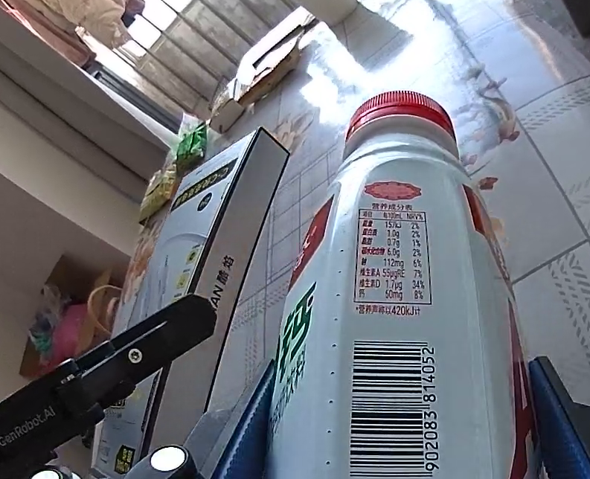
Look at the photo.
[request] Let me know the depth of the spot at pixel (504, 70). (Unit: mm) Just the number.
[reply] 265
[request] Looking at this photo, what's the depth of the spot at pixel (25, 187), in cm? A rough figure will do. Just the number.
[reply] 123
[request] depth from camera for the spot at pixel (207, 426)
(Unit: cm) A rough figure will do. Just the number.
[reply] 9
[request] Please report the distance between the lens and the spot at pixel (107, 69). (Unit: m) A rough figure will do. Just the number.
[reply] 1.77
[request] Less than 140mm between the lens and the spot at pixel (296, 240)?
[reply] no
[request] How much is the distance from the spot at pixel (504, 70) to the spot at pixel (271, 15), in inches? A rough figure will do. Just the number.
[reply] 89
